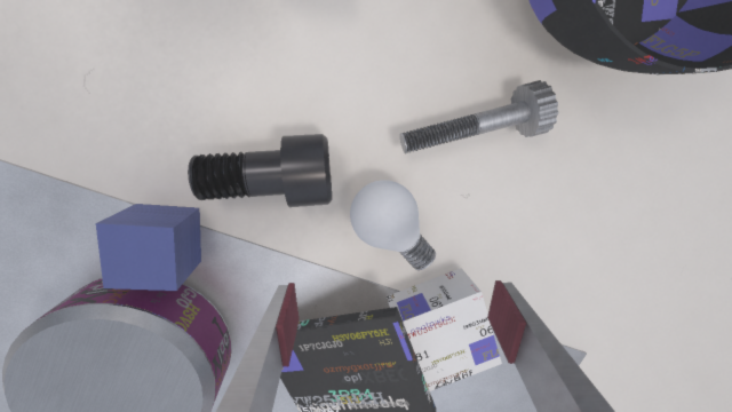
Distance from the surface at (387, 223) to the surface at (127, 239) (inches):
4.1 inches
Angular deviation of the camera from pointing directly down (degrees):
18°
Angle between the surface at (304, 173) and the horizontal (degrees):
7°
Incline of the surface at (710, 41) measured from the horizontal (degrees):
74°
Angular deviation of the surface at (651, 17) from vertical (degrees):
90°
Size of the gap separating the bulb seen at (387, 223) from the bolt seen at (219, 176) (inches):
0.4 inches
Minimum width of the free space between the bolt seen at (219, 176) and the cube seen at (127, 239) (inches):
0.4 inches
